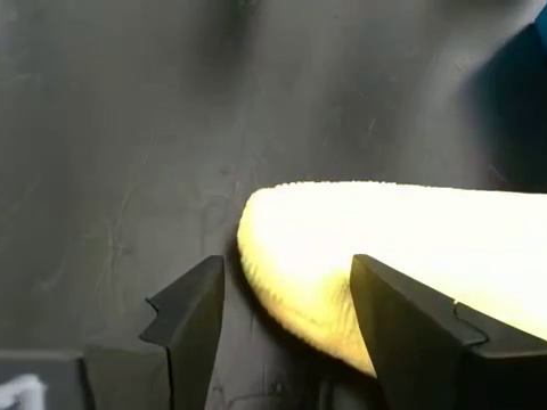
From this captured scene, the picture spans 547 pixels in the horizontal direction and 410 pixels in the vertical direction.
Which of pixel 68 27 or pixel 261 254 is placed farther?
pixel 68 27

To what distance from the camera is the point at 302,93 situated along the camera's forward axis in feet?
0.541

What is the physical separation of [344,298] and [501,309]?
0.135 feet

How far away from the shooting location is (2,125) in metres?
0.111

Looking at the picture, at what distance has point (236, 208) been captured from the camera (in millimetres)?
123

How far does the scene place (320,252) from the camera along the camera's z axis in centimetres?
10.7

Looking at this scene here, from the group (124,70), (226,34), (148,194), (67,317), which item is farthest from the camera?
(226,34)

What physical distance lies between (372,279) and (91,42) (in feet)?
0.443

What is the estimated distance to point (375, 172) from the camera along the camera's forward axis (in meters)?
0.154

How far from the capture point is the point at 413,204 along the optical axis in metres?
0.125

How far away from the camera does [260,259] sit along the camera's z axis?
0.105 metres

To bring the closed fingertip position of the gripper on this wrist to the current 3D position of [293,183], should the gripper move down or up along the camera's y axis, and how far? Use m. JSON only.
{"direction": "up", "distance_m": 0.026}

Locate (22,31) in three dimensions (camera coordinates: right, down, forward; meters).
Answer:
(-0.095, -0.066, 0.133)

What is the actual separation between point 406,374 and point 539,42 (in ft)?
0.968

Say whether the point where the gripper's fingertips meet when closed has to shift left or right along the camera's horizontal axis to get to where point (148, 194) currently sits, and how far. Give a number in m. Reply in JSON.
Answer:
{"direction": "left", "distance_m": 0.043}

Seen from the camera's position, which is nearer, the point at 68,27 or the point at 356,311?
the point at 356,311

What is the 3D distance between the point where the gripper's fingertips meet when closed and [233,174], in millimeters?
40

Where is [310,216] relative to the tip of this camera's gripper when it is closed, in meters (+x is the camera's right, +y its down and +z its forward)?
(0.007, -0.016, 0.004)

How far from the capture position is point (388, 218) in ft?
0.389

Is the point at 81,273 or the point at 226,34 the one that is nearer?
the point at 81,273

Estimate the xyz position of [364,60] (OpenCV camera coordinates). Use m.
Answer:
(0.046, -0.074, 0.194)

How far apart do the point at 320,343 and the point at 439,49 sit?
197 mm

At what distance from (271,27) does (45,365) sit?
18.2 centimetres

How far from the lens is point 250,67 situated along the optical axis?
0.535 feet

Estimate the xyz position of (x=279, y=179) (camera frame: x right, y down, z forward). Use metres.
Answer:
(0.002, -0.009, 0.136)

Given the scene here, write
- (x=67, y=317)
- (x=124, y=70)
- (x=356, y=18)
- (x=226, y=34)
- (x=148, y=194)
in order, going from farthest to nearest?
(x=356, y=18) → (x=226, y=34) → (x=124, y=70) → (x=148, y=194) → (x=67, y=317)

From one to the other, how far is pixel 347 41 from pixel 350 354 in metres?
0.160
